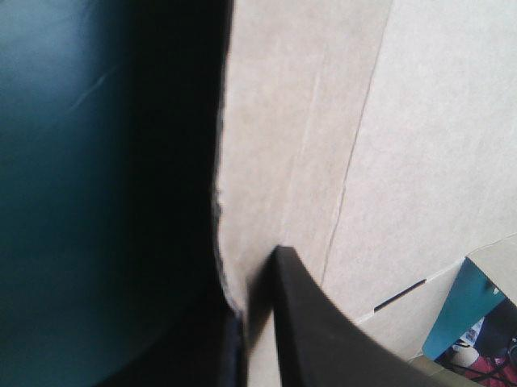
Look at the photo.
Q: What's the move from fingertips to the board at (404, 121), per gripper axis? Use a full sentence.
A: In the tool frame, the board at (404, 121) is offset from the fingertips by 5.7 cm to the right, 3.6 cm up and 5.3 cm forward.
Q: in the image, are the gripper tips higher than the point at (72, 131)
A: No.
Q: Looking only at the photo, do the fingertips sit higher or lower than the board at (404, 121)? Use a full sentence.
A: In the photo, the fingertips appear lower than the board at (404, 121).
